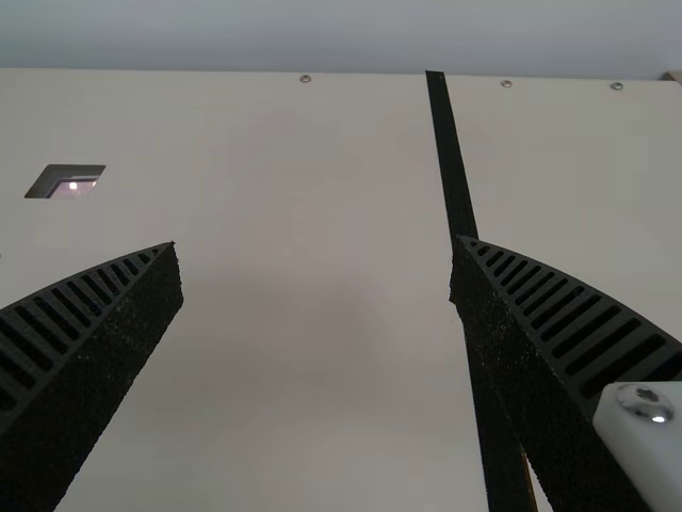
Query: What depth would a depth sensor at the camera report for the spot at <305, 291>?
Result: The spot at <305, 291> sits about 33.6 cm away.
Query: Is the spot at <437, 243> nearer to the camera than the spot at <231, 104>, or the other way round?
Result: The nearer one is the spot at <437, 243>.
Query: From where this photo was taken, how far away is the spot at <192, 201>?
Result: Maybe 40.0 cm.
Query: camera to the spot at <137, 270> distance pls
Result: About 9.9 cm from the camera.
Query: Camera distance of the spot at <122, 447>?
Result: 26.3 cm.
Query: How far is the spot at <231, 104> from the spot at <137, 270>?
Result: I'd say 45.1 cm.
